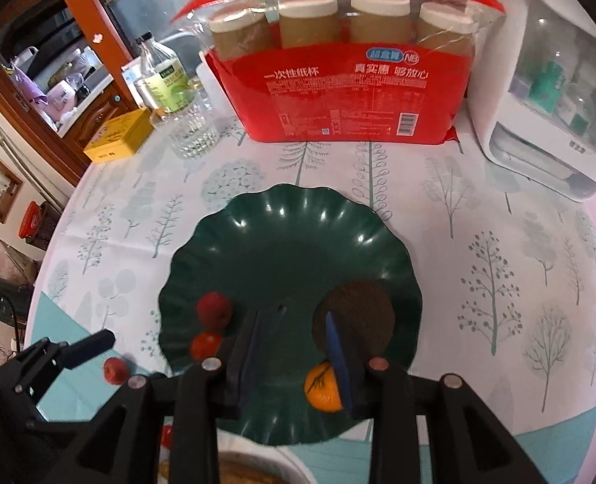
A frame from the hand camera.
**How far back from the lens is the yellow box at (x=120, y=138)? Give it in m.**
0.36 m

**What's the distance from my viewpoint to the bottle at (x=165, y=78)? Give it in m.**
0.33 m

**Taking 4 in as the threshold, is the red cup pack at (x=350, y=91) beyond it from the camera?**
Yes

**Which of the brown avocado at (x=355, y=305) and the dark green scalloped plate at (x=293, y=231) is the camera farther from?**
The dark green scalloped plate

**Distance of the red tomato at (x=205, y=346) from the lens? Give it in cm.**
19 cm

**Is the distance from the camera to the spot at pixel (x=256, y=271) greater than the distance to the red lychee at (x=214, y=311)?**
Yes

